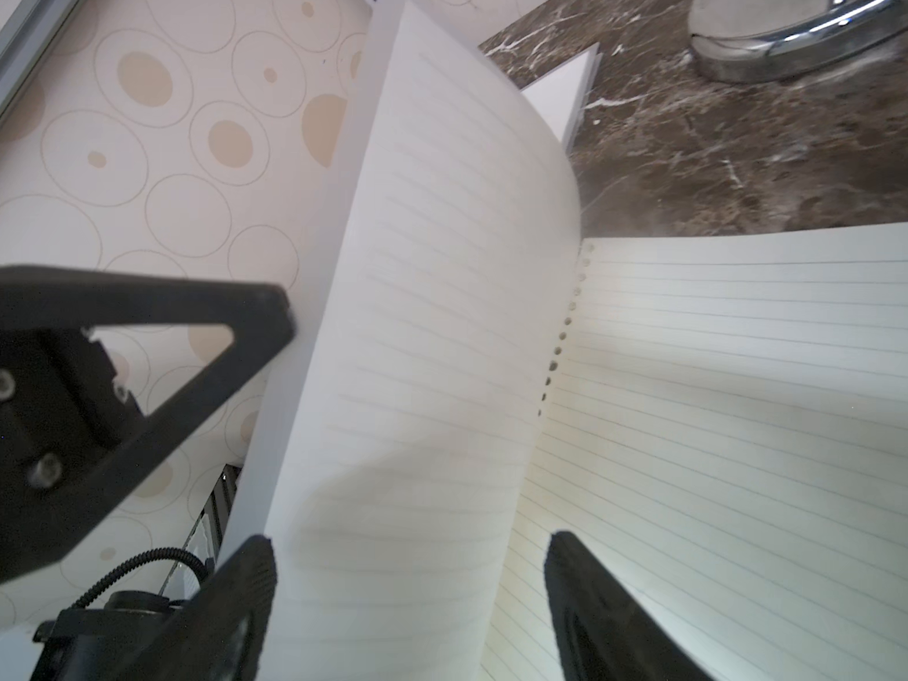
[INFO] the page at [750, 459] horizontal offset from tool tip: right 13.9 centimeters
[INFO] the small notebook lateral displacement from the fingertips: right 13.5 centimeters
[INFO] the page at [750, 459] depth along approach from the fingertips: 5.9 centimeters
[INFO] the small notebook forward distance from tips along the approach axis: 8.6 centimeters
